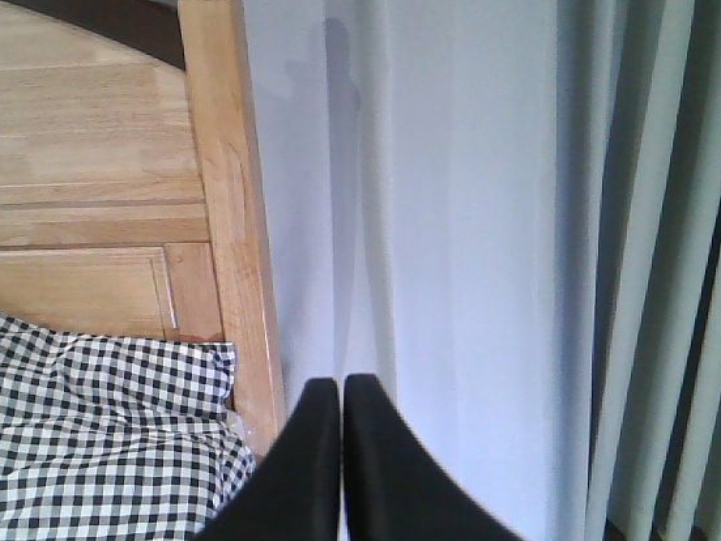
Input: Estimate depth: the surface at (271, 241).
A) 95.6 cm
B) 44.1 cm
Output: A
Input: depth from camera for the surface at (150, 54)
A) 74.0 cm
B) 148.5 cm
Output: A
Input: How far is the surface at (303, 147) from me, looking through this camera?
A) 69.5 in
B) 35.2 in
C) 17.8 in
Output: B
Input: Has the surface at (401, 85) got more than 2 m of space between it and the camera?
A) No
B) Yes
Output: A
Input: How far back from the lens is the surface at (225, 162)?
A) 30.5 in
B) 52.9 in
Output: A
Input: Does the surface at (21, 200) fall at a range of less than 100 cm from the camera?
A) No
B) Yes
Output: B
